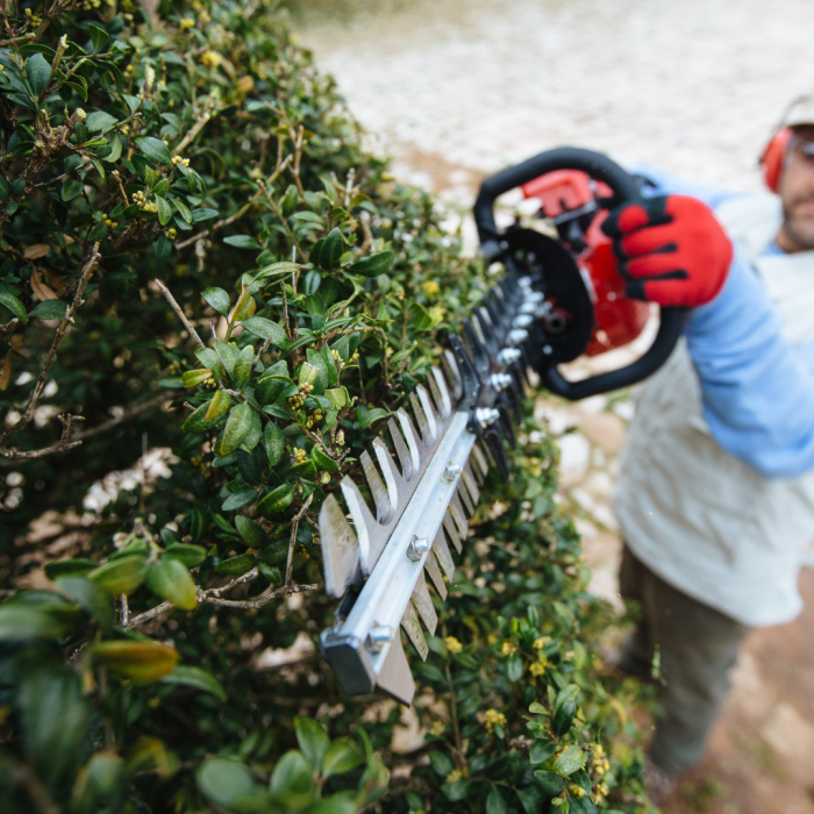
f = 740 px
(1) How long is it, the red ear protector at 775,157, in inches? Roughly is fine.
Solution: It comes to about 3 in.
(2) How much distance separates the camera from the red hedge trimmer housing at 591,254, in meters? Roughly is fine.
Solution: Maybe 0.78 m.
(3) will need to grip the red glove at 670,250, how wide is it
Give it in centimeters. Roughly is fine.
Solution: Approximately 11 cm.
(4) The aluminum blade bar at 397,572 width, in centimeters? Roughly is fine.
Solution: About 3 cm, judging by the image.
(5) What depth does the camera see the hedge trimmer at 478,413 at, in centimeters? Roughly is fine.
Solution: 51 cm, roughly.
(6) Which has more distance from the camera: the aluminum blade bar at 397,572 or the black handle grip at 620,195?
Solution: I think the black handle grip.
